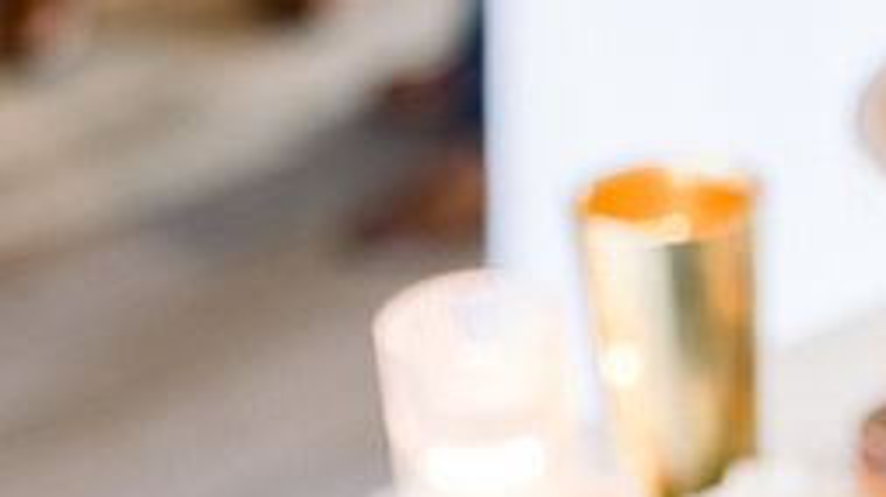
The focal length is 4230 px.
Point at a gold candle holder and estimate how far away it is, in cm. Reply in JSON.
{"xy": [674, 320], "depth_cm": 137.4}
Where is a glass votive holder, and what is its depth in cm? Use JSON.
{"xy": [488, 439], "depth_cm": 138.5}
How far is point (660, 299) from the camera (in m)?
1.366
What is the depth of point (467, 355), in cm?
138.2
